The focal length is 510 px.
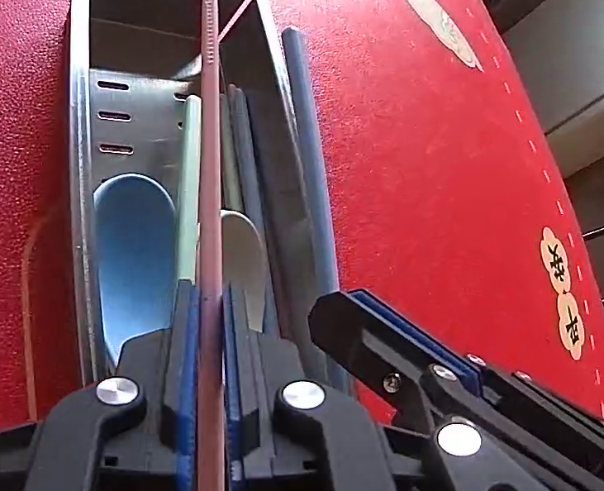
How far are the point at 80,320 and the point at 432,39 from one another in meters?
0.380

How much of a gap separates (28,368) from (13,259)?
40 mm

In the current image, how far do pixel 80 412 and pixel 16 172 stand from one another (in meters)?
0.131

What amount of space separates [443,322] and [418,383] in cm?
17.3

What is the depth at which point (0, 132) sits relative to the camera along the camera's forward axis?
0.169 meters

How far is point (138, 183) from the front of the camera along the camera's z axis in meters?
0.170

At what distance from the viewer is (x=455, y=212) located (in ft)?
1.080

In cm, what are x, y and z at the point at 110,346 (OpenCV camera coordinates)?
(-5.8, 3.3, 14.8)

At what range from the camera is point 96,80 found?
20.0 centimetres

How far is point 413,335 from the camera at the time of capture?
151mm

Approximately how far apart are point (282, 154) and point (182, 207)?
5.1cm

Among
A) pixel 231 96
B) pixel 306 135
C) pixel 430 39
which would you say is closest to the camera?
pixel 306 135

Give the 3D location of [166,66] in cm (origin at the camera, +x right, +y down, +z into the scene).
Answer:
(-6.4, -8.5, 22.7)

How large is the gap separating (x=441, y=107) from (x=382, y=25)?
0.254ft

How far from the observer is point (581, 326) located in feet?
1.312

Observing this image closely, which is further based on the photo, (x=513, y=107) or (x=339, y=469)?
(x=513, y=107)

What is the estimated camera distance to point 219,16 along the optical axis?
0.231 metres

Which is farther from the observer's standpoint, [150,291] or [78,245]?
[150,291]

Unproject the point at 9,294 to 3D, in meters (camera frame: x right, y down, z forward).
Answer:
(-0.100, 0.020, 0.155)

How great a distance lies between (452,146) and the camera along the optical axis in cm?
35.6

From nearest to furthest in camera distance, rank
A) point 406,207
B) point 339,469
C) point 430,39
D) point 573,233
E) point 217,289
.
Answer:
point 339,469
point 217,289
point 406,207
point 430,39
point 573,233

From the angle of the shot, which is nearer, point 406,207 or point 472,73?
point 406,207

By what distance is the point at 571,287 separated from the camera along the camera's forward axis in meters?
0.409
